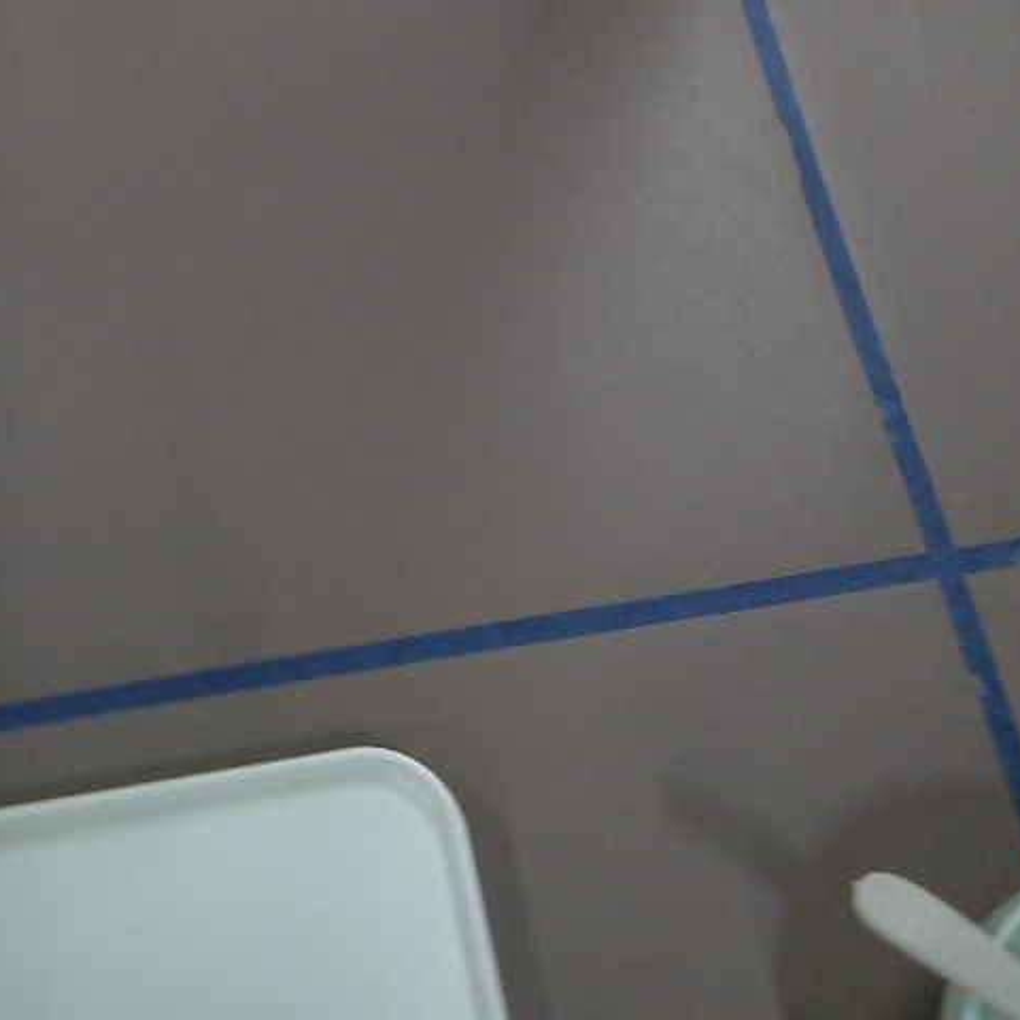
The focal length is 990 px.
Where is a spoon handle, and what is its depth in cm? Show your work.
Location: (923, 925)
Edges: (947, 978), (980, 929)
Span in the image = sqrt((980 - 947)^2 + (978 - 929)^2) = 59 px
Physical span ≈ 1.6 cm
Distance = focal length * physical span / span in the image = 990 * 1.6 / 59 = 26.8 cm
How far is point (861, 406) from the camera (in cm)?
37.7
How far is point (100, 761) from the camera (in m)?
0.359
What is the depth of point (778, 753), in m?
0.344
